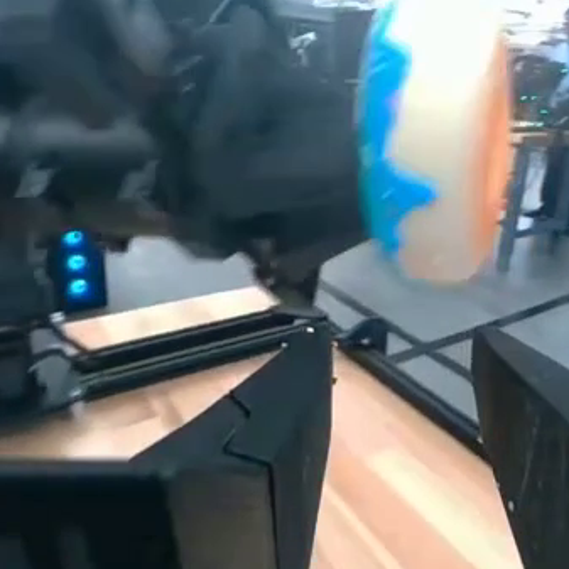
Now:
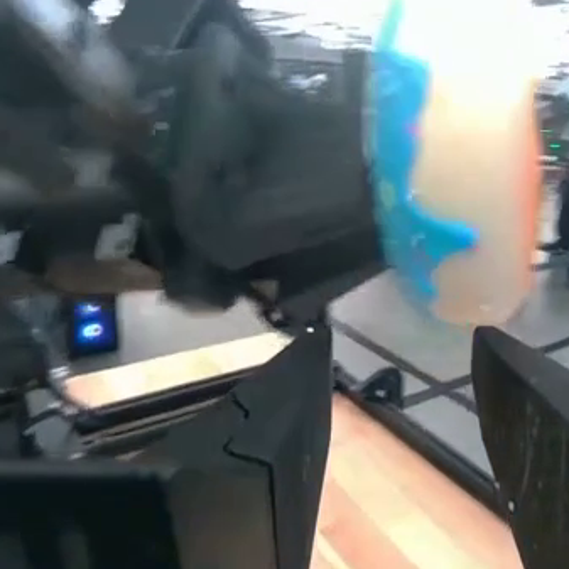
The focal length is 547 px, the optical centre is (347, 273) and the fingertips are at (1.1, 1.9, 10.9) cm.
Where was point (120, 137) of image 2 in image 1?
[155, 93]
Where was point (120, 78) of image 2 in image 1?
[160, 43]
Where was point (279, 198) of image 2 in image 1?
[281, 159]
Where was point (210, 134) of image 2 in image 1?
[228, 98]
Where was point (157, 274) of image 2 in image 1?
[169, 220]
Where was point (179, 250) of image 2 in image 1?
[191, 199]
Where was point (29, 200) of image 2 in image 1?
[65, 142]
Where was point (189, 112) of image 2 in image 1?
[214, 78]
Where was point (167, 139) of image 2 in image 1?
[192, 98]
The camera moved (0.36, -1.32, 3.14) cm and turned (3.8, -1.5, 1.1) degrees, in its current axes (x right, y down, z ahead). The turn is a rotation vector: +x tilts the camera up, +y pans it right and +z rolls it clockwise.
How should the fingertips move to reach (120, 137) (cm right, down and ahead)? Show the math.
Same point in image 1: (155, 93)
Lens distortion: small
Without the rotation = (155, 93) rotated by (-3.8, 1.5, -1.1) degrees = (171, 137)
Shift in x = 171 - 120 = 51 px
Pixels from centre = 171 - 347 = -176 px
Depth = (focal length · move right - pixels from centre · move ahead) / shift = (547 · 0.36 - (-176) · 3.14) / 51 = (196.92 - (-552.64)) / 51 = 749.56 / 51 = 14.7 cm
Right of the camera = (x - centre x) · depth / focal length = (120 - 347) · 14.7 / 547 = -6.1 cm
Down from the camera = (y - centre y) · depth / focal length = (137 - 273) · 14.7 / 547 = -3.7 cm
From the fingertips = (right, down, depth) - fingertips = (-6.1, -3.7, 14.7) - (1.1, 1.9, 10.9) = (-7.2, -5.6, 3.8) cm
Is that point where the fingertips would close? no
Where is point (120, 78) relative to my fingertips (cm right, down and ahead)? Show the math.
Same point in image 1: (160, 43)
Lens distortion: small
Without the rotation = (160, 43) rotated by (-3.8, 1.5, -1.1) degrees = (176, 90)
Shift in x = 176 - 120 = 56 px
Pixels from centre = 176 - 347 = -171 px
Depth = (focal length · move right - pixels from centre · move ahead) / shift = (547 · 0.36 - (-171) · 3.14) / 56 = (196.92 - (-536.94)) / 56 = 733.86 / 56 = 13.1 cm
Right of the camera = (x - centre x) · depth / focal length = (120 - 347) · 13.1 / 547 = -5.4 cm
Down from the camera = (y - centre y) · depth / focal length = (78 - 273) · 13.1 / 547 = -4.7 cm
From the fingertips = (right, down, depth) - fingertips = (-5.4, -4.7, 13.1) - (1.1, 1.9, 10.9) = (-6.5, -6.6, 2.2) cm
Is that point where the fingertips would close? no
